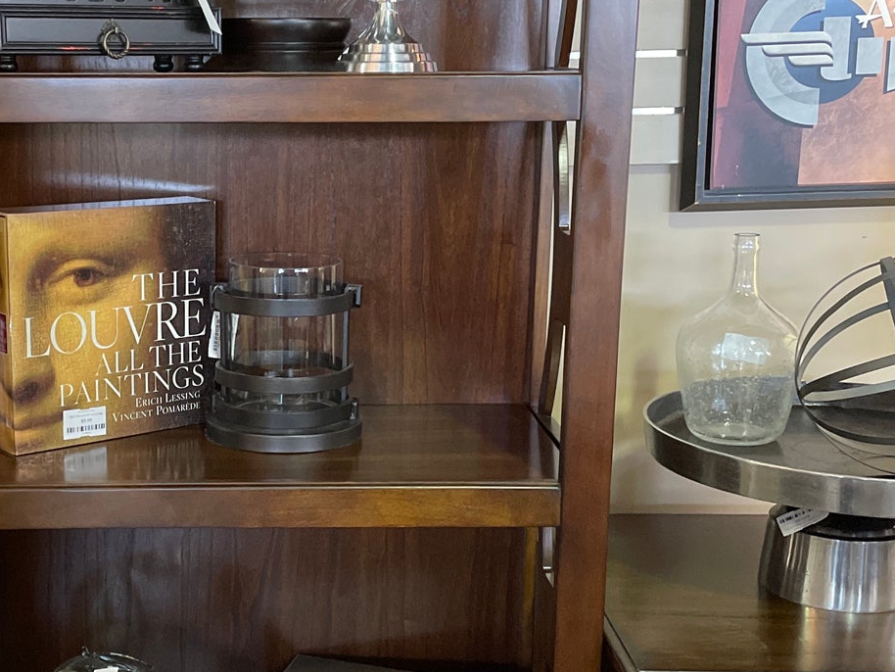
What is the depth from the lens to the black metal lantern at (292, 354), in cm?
153.1
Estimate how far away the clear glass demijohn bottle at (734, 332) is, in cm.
156.5
